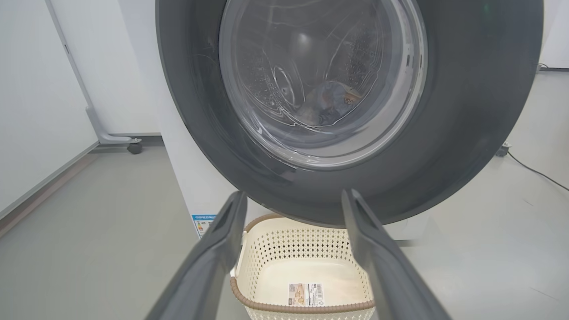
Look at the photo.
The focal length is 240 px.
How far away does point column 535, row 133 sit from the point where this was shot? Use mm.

1198 mm

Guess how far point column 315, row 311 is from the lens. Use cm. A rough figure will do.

36 cm

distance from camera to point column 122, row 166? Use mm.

1067 mm

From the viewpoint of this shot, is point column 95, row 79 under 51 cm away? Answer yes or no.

No

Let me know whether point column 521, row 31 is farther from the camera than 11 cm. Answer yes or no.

Yes

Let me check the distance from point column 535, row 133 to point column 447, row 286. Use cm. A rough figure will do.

124 cm

